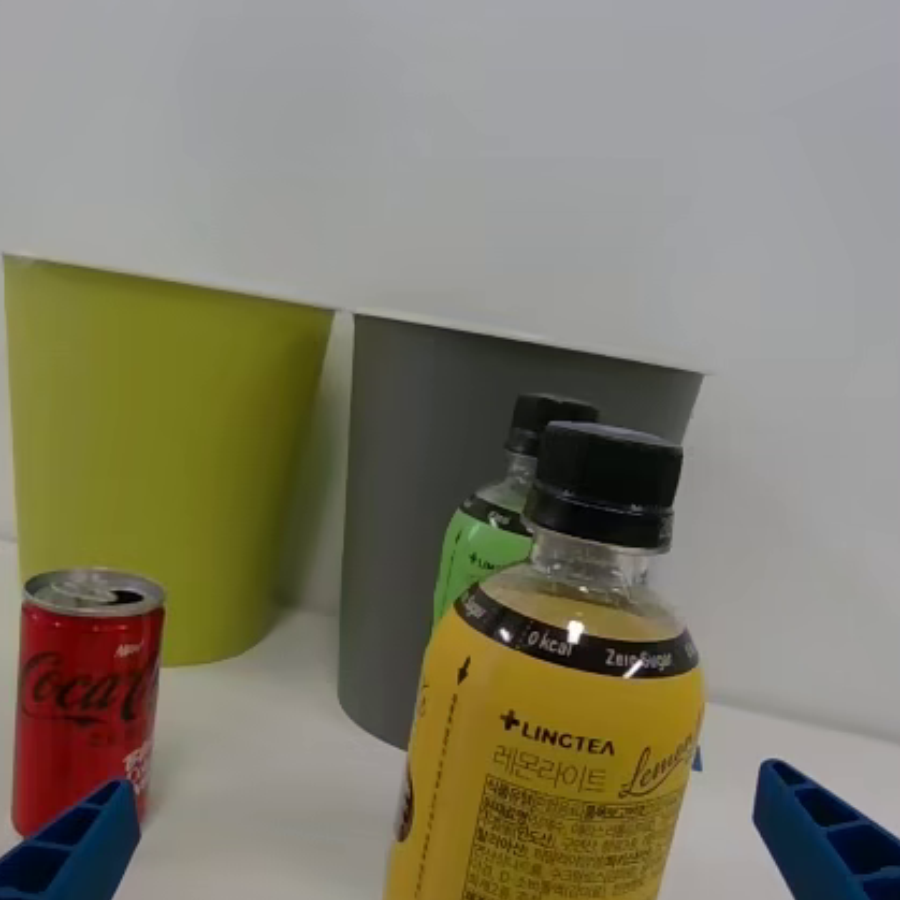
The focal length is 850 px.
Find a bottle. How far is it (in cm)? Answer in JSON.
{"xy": [553, 742], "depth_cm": 16.2}
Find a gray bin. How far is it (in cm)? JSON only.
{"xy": [424, 422], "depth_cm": 41.1}
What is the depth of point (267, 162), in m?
0.570
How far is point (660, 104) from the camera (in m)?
0.517
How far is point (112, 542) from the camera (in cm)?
48.0
